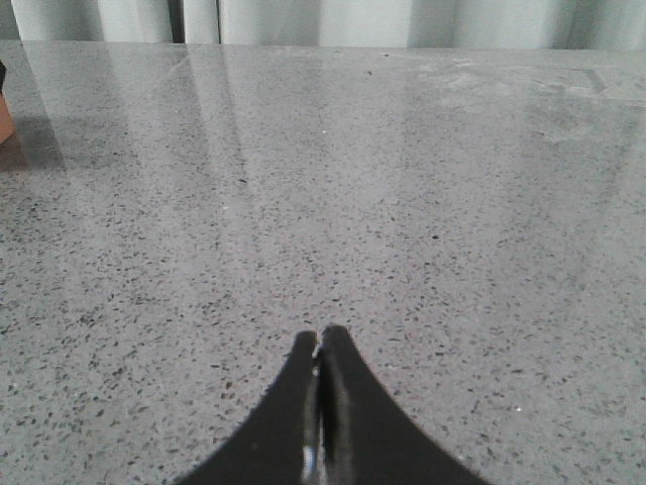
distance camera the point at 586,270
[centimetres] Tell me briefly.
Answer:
The distance between the lens and the point at 586,270 is 23.7 centimetres.
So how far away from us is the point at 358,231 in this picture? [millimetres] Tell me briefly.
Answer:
From the lens, the point at 358,231 is about 265 millimetres away.
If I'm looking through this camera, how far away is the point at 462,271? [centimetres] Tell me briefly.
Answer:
The estimated depth of the point at 462,271 from the camera is 23.7 centimetres.
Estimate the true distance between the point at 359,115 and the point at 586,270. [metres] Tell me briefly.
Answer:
The real-world distance between the point at 359,115 and the point at 586,270 is approximately 0.230 metres.
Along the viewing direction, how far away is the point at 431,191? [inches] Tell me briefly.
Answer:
From where the picture was taken, the point at 431,191 is about 11.9 inches away.
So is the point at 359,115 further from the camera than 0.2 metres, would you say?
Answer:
Yes.
